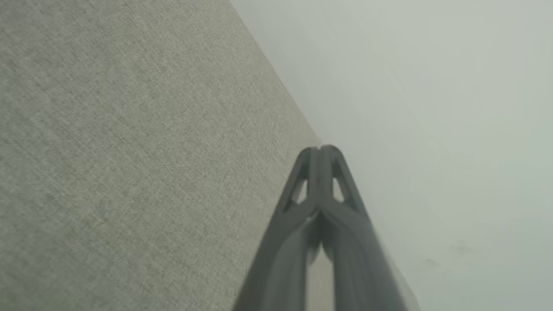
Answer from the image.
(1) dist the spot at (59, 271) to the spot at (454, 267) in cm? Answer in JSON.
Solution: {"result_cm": 94.9}
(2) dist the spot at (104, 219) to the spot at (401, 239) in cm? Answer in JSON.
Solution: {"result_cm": 79.4}
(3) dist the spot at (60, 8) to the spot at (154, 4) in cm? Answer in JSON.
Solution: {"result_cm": 7.8}
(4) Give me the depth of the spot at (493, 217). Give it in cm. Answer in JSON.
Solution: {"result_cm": 75.8}
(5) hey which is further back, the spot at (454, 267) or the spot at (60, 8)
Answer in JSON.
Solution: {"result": "spot at (454, 267)"}
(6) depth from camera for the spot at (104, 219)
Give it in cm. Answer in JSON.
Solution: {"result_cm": 18.1}
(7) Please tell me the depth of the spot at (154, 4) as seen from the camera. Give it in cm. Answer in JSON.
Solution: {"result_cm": 26.3}
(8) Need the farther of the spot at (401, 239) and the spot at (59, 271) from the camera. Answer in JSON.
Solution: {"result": "spot at (401, 239)"}
